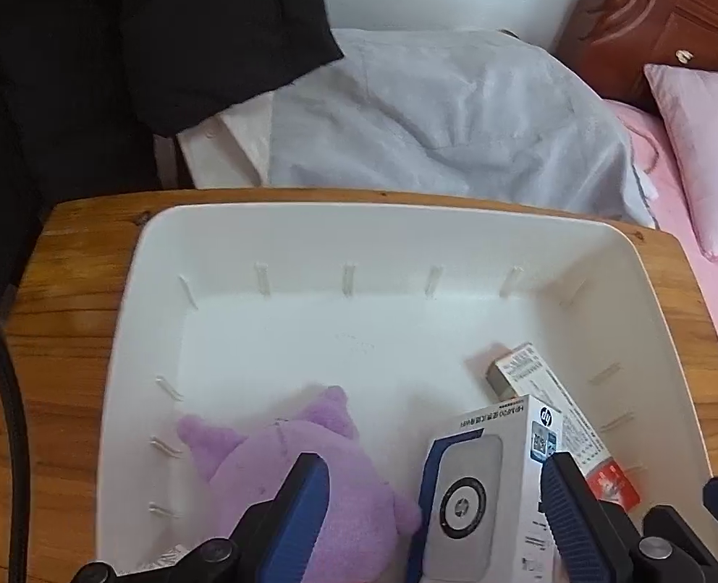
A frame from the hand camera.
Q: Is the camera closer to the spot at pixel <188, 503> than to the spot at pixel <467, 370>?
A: yes
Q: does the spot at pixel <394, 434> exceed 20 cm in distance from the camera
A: yes
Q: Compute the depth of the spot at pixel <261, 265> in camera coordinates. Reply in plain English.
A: The distance from the camera to the spot at pixel <261, 265> is 26.5 cm.
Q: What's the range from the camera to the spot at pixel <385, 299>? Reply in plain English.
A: The depth of the spot at pixel <385, 299> is 28.1 cm.
